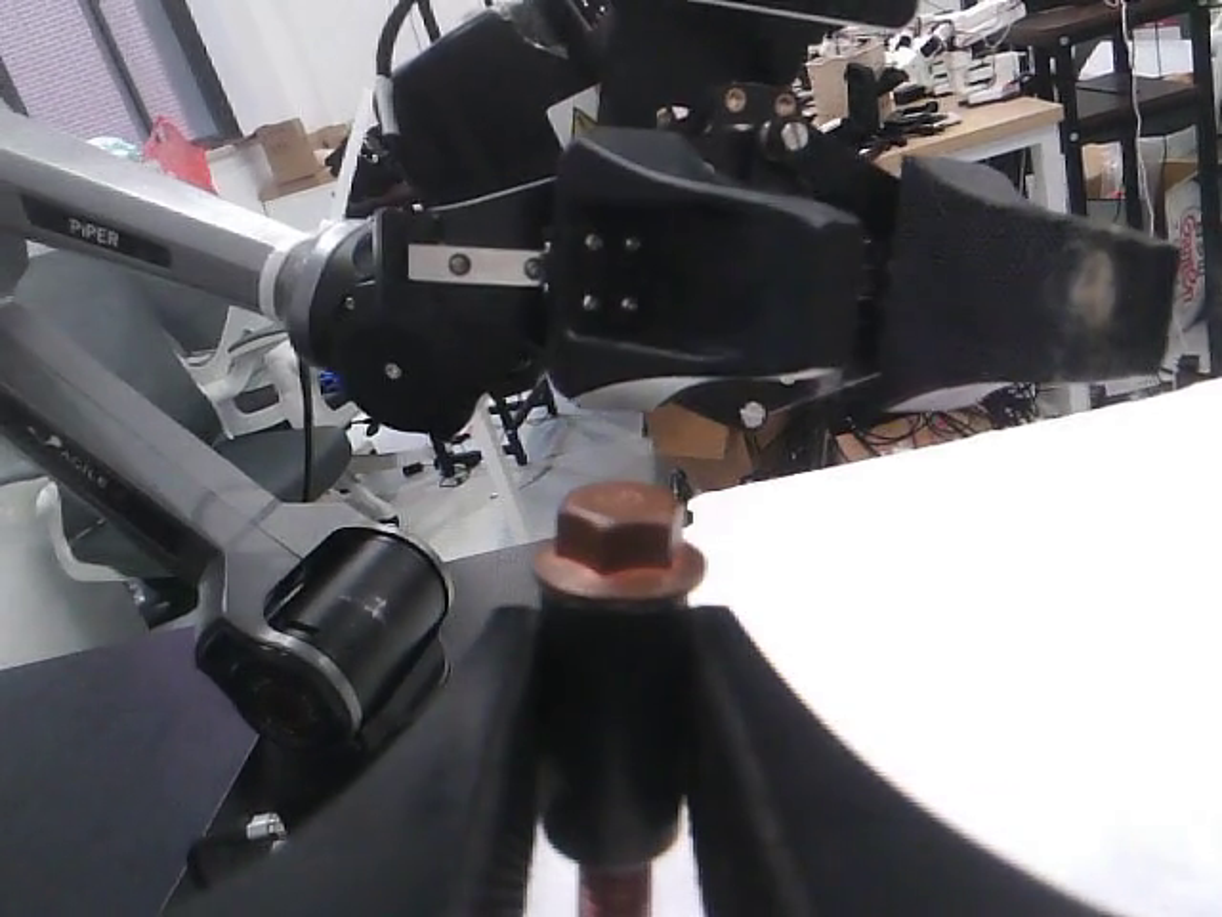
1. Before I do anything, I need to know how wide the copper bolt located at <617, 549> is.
roughly 1.6 centimetres
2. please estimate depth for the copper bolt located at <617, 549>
Around 10.4 centimetres.
